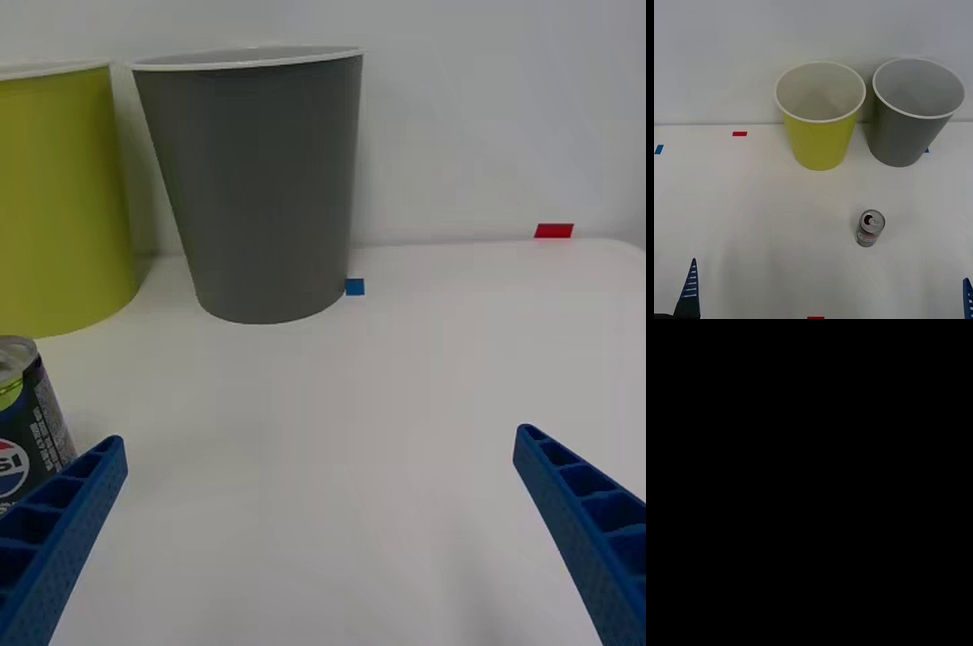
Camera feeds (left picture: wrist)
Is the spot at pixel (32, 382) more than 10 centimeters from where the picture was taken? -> yes
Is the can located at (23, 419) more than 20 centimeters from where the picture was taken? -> yes
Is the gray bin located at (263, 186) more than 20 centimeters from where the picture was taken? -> yes
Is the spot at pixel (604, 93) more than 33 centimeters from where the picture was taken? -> yes
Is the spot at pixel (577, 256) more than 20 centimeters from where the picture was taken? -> yes
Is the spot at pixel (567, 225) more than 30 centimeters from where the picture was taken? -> yes
